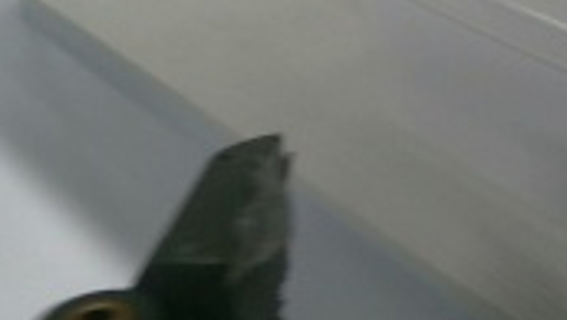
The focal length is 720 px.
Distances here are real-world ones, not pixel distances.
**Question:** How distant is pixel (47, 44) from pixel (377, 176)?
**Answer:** 5.4 inches

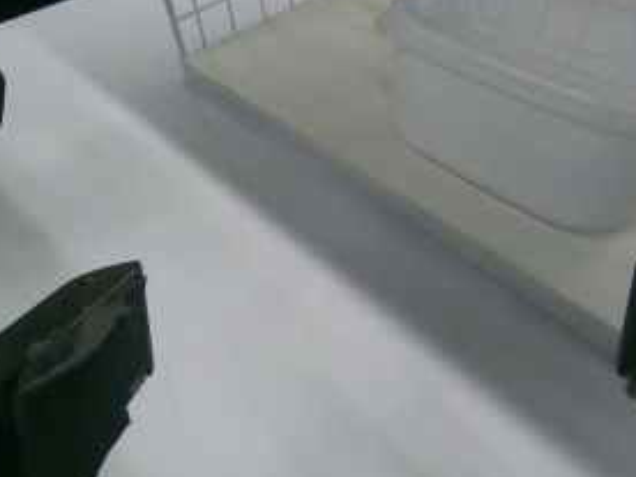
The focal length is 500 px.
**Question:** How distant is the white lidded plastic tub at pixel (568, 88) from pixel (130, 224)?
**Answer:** 7.7 inches

